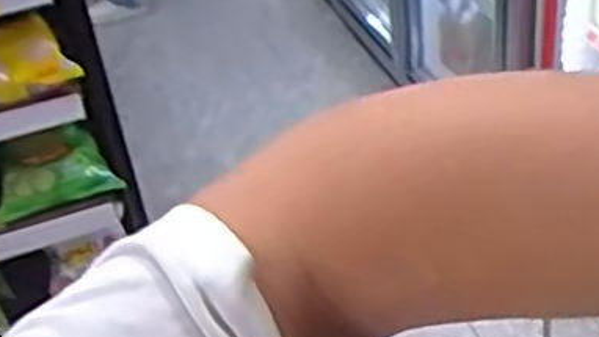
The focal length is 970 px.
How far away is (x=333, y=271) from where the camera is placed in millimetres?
318

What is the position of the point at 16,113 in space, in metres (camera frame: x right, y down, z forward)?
(-0.454, -0.088, 1.585)

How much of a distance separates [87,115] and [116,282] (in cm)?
134.8

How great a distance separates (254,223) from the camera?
33.8 cm

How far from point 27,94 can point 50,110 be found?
4.4cm

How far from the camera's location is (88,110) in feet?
5.331

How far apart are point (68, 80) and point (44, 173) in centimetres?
27.5

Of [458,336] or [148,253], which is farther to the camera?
[458,336]

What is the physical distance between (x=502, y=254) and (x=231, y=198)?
10.3cm

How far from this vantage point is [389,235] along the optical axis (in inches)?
12.12

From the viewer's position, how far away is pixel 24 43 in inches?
63.28

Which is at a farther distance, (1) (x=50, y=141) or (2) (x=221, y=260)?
(1) (x=50, y=141)

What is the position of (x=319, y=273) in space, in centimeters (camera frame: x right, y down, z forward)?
(0.6, 3.5, 31.9)

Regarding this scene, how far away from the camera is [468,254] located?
0.295m

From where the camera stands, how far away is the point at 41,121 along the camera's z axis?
1.603 metres

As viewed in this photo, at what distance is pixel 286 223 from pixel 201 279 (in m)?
0.043

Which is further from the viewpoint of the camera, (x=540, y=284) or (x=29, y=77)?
(x=29, y=77)

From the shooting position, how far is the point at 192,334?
29.9cm

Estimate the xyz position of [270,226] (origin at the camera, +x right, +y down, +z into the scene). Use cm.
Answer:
(-1.0, 2.0, 33.5)

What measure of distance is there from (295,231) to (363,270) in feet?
0.096

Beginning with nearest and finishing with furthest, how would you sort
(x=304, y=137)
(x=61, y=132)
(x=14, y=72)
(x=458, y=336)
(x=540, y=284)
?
(x=540, y=284), (x=304, y=137), (x=14, y=72), (x=61, y=132), (x=458, y=336)

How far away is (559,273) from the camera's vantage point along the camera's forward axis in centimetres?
28.8

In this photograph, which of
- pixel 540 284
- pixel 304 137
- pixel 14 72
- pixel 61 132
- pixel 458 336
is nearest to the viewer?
pixel 540 284
